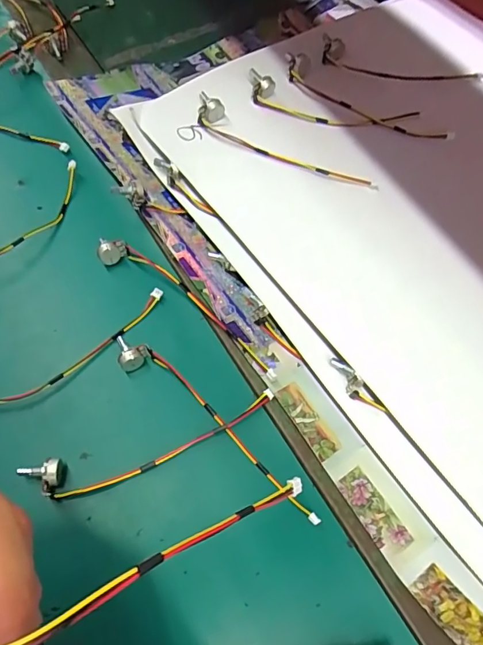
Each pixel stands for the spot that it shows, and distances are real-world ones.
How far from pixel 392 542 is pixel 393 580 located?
0.067 ft

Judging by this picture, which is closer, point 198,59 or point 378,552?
point 378,552

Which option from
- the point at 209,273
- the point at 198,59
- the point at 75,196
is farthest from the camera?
the point at 198,59

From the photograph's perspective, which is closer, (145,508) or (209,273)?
(145,508)

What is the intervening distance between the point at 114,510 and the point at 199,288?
0.162 meters

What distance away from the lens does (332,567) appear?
27.5cm

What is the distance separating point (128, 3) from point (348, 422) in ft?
1.782

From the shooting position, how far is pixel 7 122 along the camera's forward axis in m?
0.426

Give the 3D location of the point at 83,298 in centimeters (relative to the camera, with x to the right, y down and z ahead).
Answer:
(-12.2, -1.9, 35.6)

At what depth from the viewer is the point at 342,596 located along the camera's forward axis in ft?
0.887

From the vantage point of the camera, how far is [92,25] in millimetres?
518

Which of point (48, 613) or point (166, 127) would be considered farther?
point (166, 127)

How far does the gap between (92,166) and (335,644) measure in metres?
0.392

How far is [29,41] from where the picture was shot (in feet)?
1.510

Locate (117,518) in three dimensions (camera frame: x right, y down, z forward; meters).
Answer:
(-0.076, 0.119, 0.282)

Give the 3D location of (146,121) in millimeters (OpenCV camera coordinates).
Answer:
(-81, -170, 390)

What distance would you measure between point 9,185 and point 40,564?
300 millimetres

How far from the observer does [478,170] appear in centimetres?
48.0

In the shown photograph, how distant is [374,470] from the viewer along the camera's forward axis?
0.981ft

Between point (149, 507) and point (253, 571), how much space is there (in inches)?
2.87

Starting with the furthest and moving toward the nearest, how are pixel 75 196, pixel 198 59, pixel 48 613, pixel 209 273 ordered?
pixel 198 59 > pixel 75 196 > pixel 209 273 > pixel 48 613

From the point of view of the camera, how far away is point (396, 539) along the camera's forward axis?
0.279 metres

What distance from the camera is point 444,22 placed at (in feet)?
1.686
